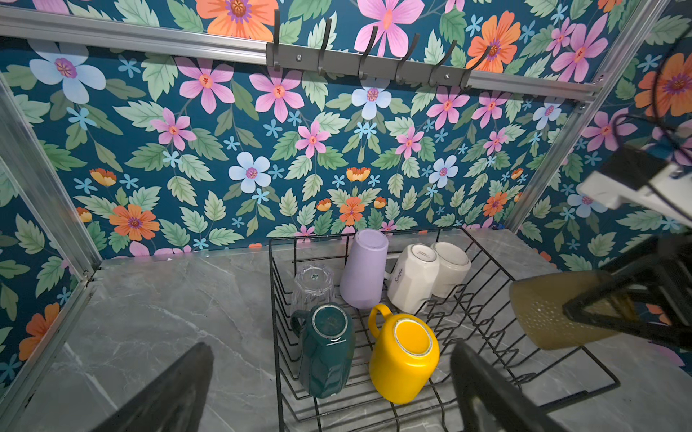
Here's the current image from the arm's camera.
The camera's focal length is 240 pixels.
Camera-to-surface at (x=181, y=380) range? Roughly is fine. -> approximately 8 centimetres
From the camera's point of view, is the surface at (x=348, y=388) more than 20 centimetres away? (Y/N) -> Y
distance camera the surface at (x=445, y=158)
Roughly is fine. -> approximately 64 centimetres
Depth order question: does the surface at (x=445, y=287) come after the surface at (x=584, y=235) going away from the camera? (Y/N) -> N
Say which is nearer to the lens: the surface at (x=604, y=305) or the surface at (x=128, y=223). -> the surface at (x=604, y=305)
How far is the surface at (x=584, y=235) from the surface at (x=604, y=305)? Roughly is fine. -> approximately 64 centimetres
